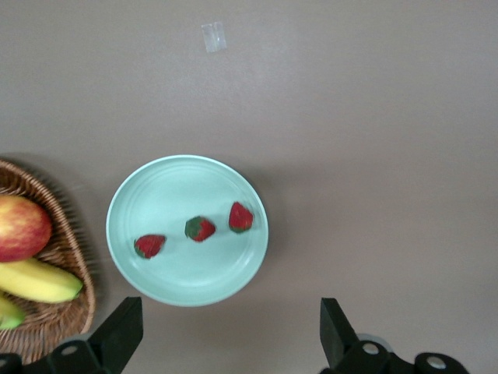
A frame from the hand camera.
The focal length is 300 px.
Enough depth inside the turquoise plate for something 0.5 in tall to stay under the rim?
Yes.
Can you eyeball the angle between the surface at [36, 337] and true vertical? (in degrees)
Around 66 degrees.
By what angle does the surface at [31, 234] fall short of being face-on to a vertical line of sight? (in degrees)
Around 65 degrees.
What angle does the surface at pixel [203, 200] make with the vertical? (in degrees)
Around 89 degrees.
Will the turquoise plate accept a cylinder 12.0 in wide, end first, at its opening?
No.
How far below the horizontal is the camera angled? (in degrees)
Around 77 degrees.
